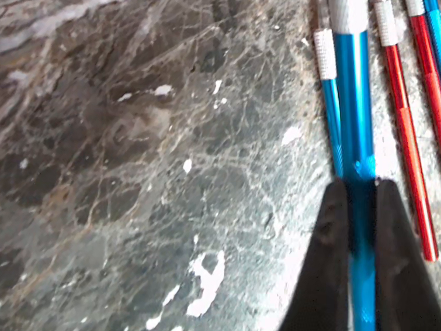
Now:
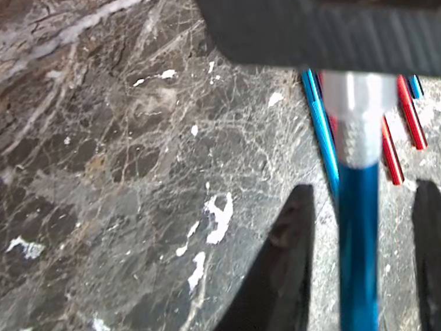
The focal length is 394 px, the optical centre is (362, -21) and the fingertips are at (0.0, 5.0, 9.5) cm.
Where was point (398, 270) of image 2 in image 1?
out of view
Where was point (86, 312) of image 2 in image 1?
out of view
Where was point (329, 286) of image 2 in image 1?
out of view
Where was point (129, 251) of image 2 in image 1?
[86, 318]
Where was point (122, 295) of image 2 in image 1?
out of view
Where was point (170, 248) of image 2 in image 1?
[138, 318]
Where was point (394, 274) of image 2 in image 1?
out of view
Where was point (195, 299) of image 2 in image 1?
out of view
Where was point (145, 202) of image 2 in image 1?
[114, 253]
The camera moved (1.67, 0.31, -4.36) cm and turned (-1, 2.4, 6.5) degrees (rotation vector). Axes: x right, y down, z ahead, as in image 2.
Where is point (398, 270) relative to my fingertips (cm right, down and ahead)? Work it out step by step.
In image 1: out of view, so can't triangulate
Depth ≈ 22.7 cm
Right of the camera ≈ 2.1 cm
Down from the camera ≈ 15.7 cm
Offset = (right, down, depth) - fingertips = (2.1, 15.7, 22.7) - (0.0, 5.0, 9.5) = (2.1, 10.7, 13.2) cm
Is that point where the fingertips would close? no
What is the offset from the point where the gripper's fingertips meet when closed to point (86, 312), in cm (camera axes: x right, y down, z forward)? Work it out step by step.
In image 1: out of view, so can't triangulate
Depth ≈ 16.9 cm
Right of the camera ≈ -11.9 cm
Down from the camera ≈ 13.4 cm
Offset = (right, down, depth) - fingertips = (-11.9, 13.4, 16.9) - (0.0, 5.0, 9.5) = (-11.9, 8.4, 7.4) cm
Is that point where the fingertips would close? no
